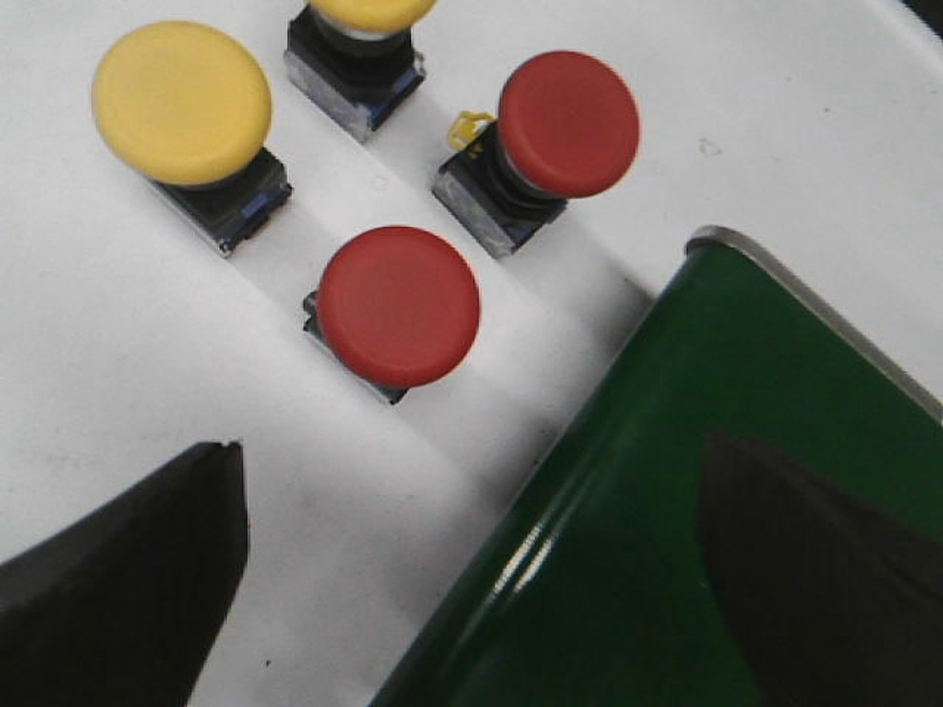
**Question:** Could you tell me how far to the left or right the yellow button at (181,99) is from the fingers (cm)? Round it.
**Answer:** Left: 6 cm.

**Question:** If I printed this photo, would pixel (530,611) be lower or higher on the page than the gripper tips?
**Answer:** Lower.

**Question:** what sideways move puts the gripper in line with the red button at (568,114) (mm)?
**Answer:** Right: 26 mm.

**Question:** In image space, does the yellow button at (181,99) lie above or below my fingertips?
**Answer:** Above.

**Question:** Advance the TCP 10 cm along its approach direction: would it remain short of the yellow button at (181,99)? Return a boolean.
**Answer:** False

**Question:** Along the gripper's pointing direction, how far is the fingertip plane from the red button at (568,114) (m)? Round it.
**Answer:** 0.09 m.

